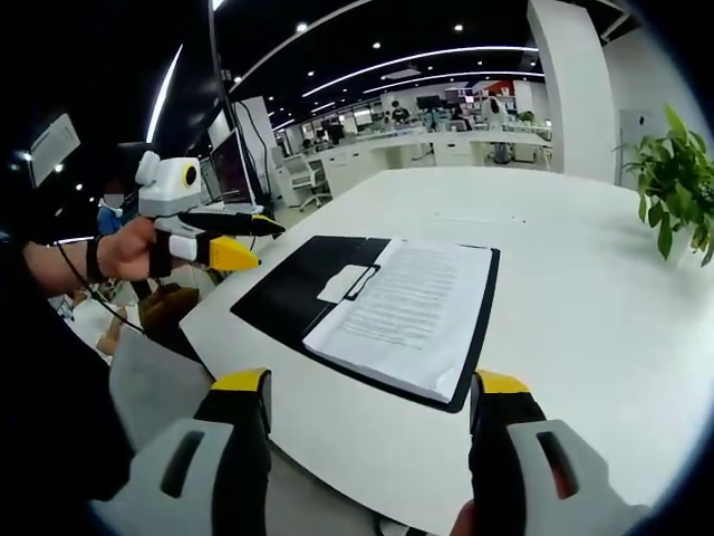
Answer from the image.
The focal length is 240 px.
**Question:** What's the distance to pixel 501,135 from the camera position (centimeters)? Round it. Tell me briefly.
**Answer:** Close to 199 cm.

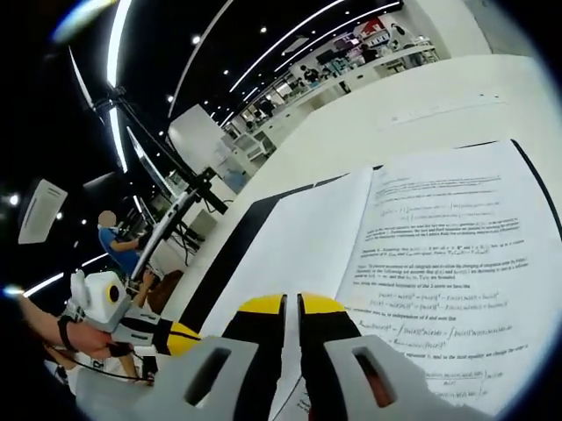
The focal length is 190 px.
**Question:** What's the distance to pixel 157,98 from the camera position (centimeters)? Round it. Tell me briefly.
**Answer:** Close to 250 cm.

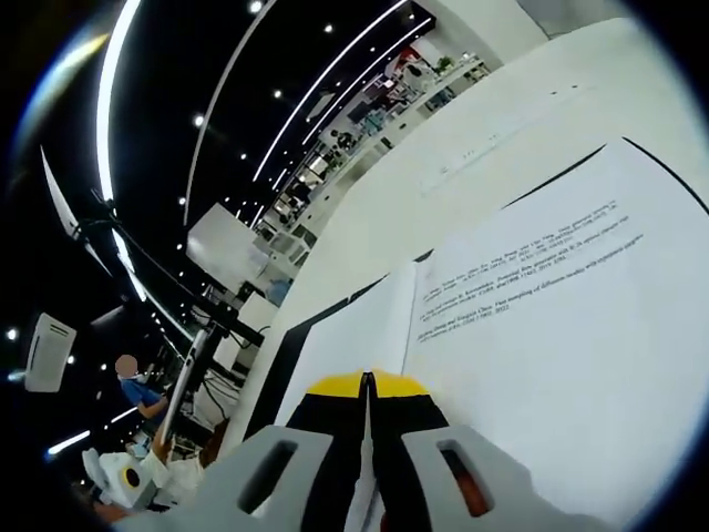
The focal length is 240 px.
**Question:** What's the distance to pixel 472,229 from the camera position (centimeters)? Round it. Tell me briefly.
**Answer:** Close to 17 cm.

